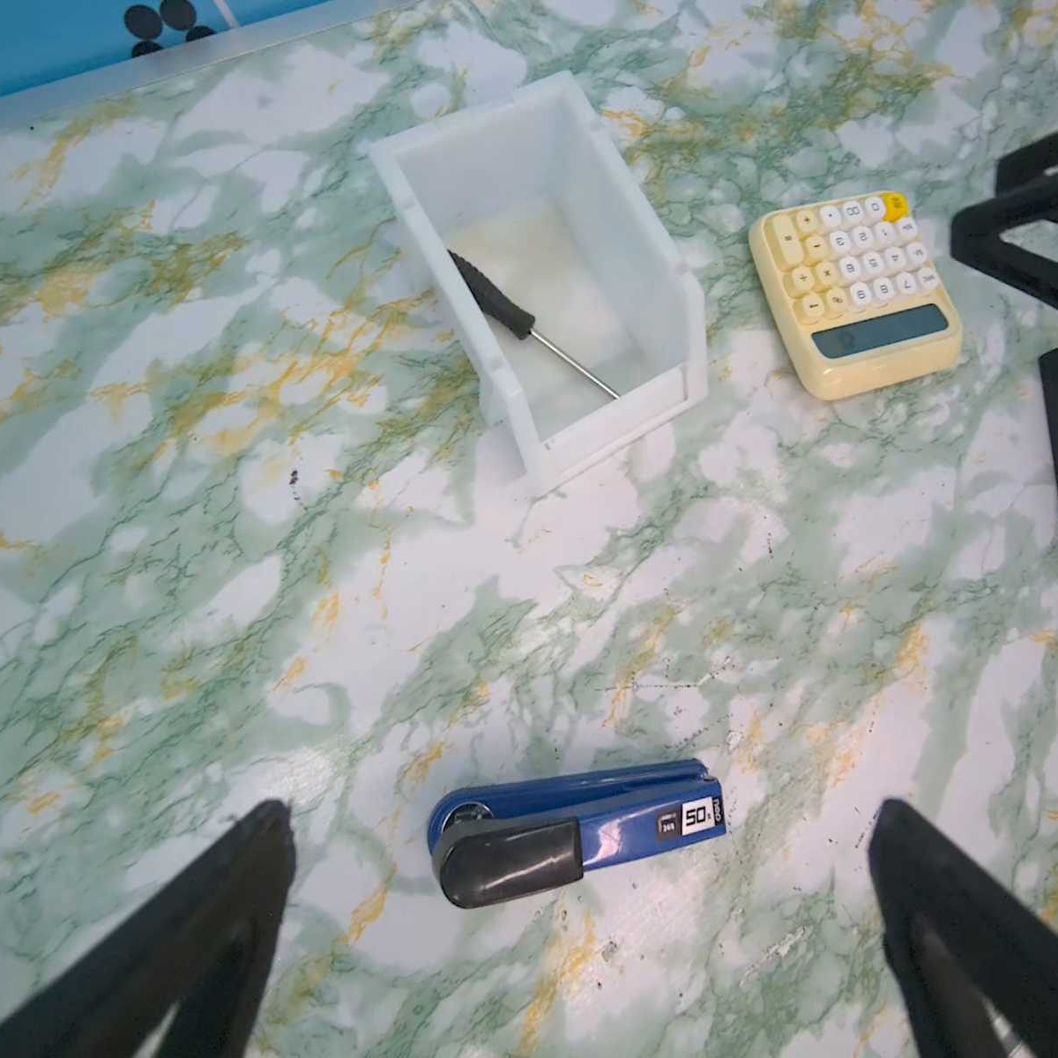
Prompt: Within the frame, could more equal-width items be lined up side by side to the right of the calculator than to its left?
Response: no

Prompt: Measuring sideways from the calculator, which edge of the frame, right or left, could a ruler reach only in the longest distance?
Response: left

